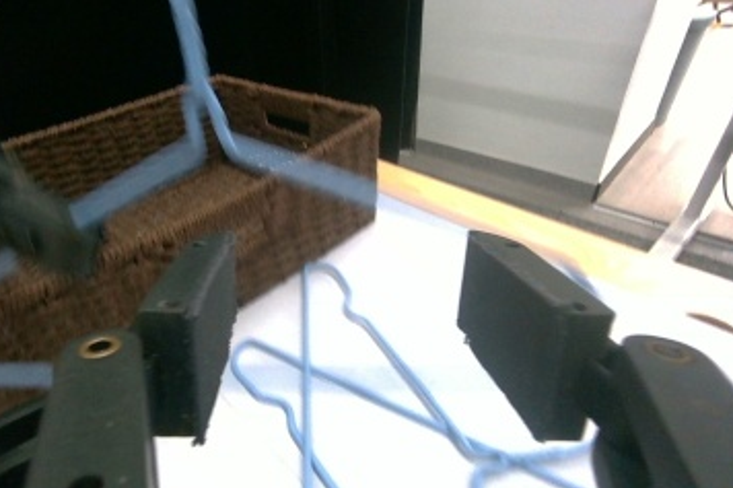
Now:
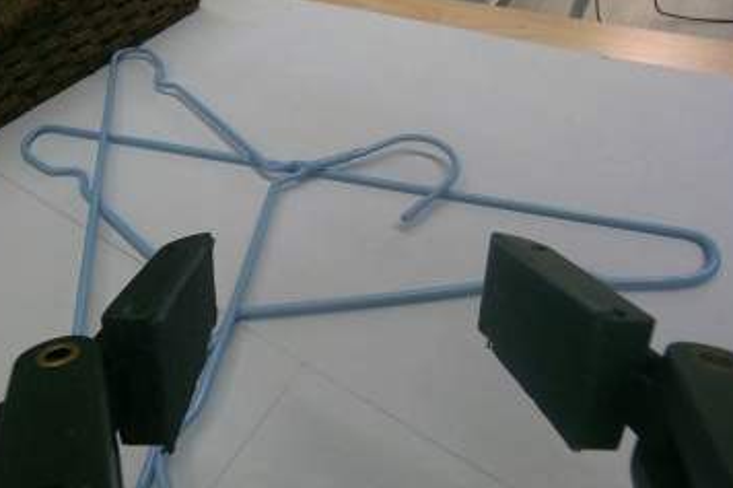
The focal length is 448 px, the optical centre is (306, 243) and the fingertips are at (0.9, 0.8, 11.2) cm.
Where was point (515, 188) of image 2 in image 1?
out of view
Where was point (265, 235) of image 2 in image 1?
out of view
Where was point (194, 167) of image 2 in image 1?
[392, 425]
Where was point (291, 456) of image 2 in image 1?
out of view
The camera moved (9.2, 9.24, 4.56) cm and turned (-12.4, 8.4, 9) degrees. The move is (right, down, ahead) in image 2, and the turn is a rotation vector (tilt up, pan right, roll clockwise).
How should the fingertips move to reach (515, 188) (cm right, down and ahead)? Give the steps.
Match in image 1: out of view, so can't triangulate
Depth by eye ≈ 23.4 cm
Right of the camera = (x - centre x) · depth / focal length = (515 - 306) · 23.4 / 448 = 10.9 cm
Down from the camera = (y - centre y) · depth / focal length = (188 - 243) · 23.4 / 448 = -2.9 cm
From the fingertips = (right, down, depth) - fingertips = (10.9, -2.9, 23.4) - (0.9, 0.8, 11.2) = (10.0, -3.7, 12.2) cm
Between the fingers? no
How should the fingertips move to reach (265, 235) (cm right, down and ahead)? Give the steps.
Match in image 1: out of view, so can't triangulate
Depth by eye ≈ 23.0 cm
Right of the camera = (x - centre x) · depth / focal length = (265 - 306) · 23.0 / 448 = -2.1 cm
Down from the camera = (y - centre y) · depth / focal length = (235 - 243) · 23.0 / 448 = -0.4 cm
From the fingertips = (right, down, depth) - fingertips = (-2.1, -0.4, 23.0) - (0.9, 0.8, 11.2) = (-3.0, -1.2, 11.8) cm
Between the fingers? no
